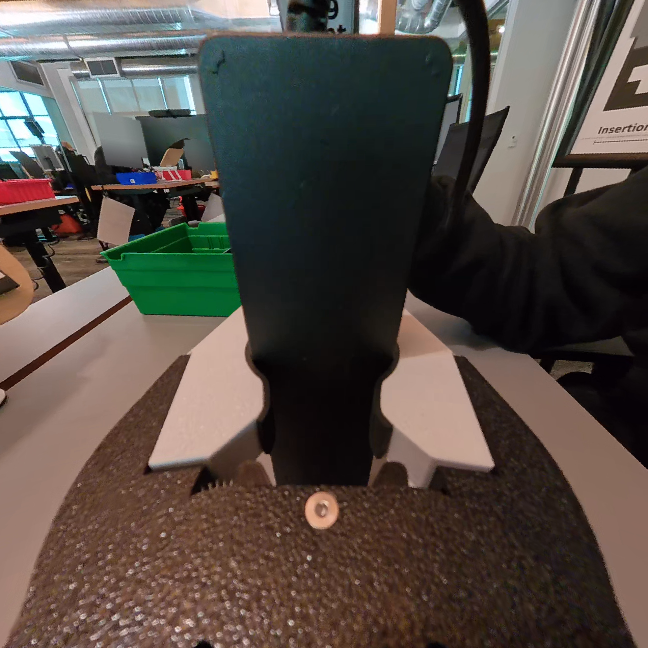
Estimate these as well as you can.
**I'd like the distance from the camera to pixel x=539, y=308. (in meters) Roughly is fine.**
0.32

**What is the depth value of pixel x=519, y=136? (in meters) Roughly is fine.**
3.23

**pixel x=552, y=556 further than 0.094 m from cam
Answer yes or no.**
No

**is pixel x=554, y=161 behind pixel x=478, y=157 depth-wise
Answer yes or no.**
No

